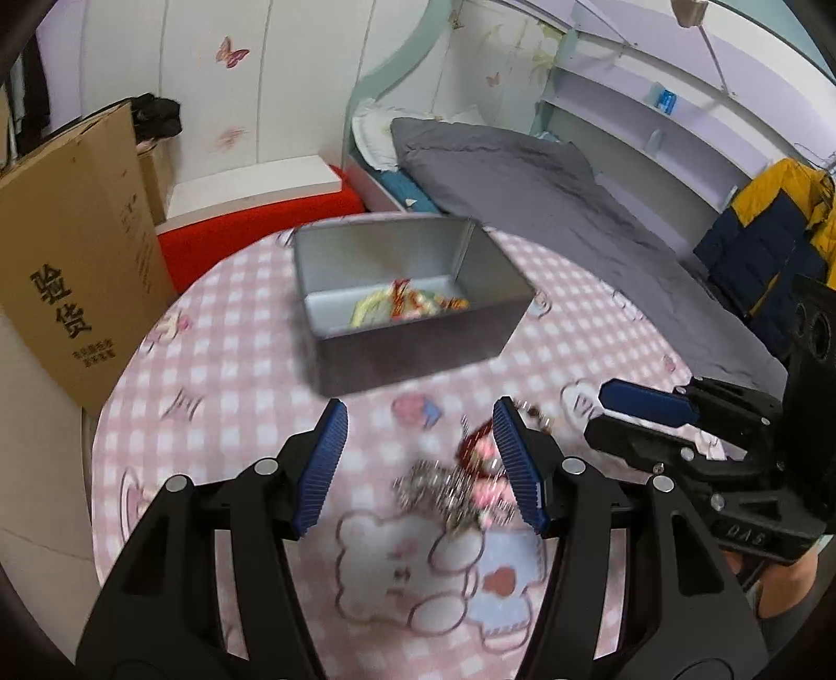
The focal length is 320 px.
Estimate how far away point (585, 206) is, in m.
1.050
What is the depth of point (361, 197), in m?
1.198
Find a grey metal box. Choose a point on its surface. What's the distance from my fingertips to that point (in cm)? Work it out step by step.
Where the fingertips would meet: at (419, 407), depth ≈ 13.1 cm
Grey metal box: at (346, 258), depth ≈ 23.2 cm
Forward = object depth - fingertip depth = 23.2 - 13.1 = 10.1 cm
Right of the fingertips ≈ -5.4 cm
Down from the fingertips ≈ -8.2 cm
Straight-line distance = √(forward² + right² + down²) = √(10.1² + (-5.4)² + (-8.2)²) = 14.1 cm
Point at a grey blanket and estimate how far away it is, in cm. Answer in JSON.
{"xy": [535, 190], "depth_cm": 102.1}
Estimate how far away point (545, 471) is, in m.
0.073
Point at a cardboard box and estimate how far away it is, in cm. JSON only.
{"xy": [161, 180], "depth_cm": 69.5}
